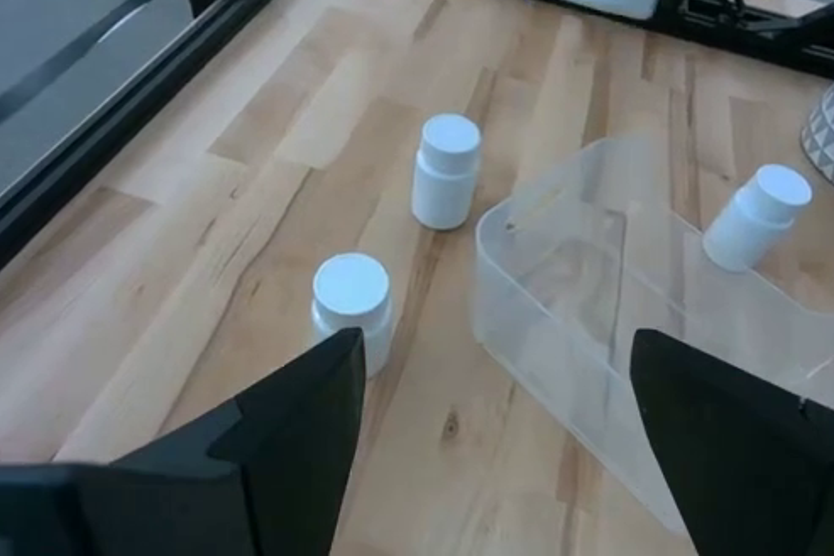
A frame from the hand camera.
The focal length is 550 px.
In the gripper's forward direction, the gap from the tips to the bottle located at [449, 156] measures 0.243 meters.
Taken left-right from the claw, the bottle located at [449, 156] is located 0.012 meters to the left.
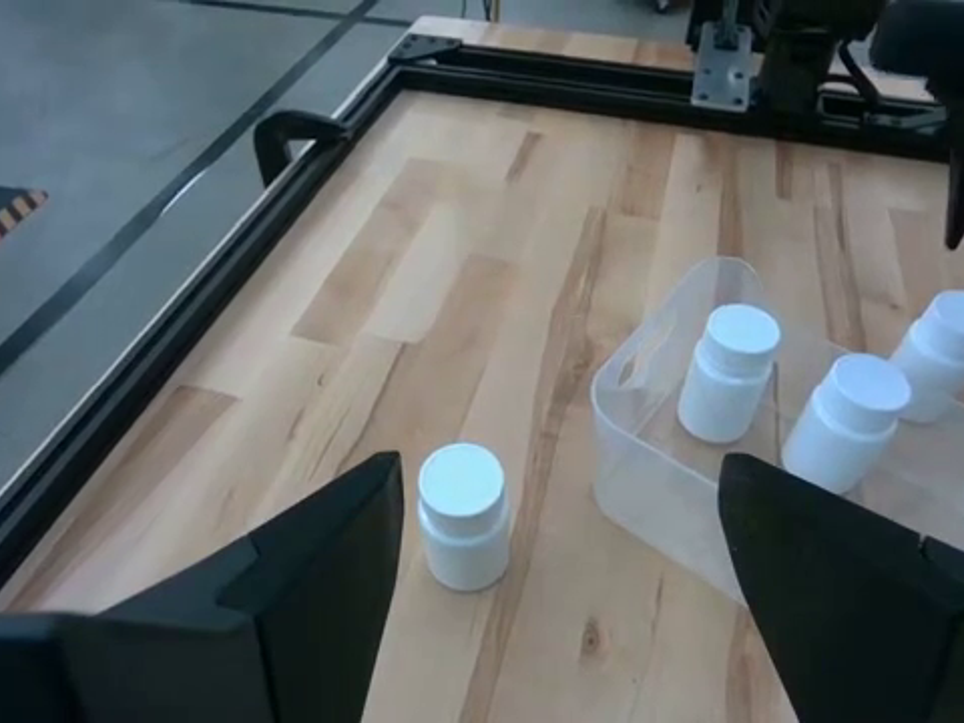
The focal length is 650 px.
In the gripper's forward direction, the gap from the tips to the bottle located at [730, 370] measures 0.218 meters.
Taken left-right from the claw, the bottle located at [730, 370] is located 0.104 meters to the right.
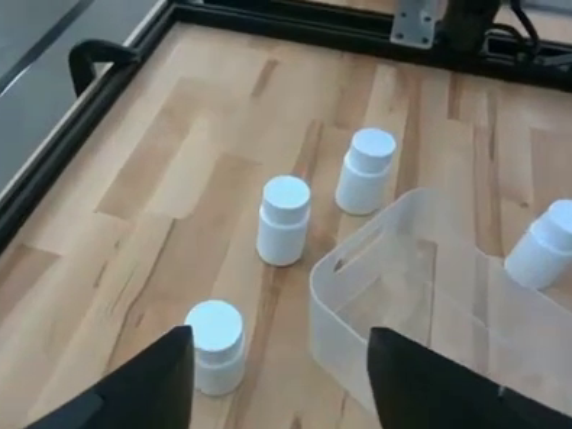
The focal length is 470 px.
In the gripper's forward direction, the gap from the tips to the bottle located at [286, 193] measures 0.266 meters.
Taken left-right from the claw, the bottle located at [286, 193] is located 0.025 meters to the right.
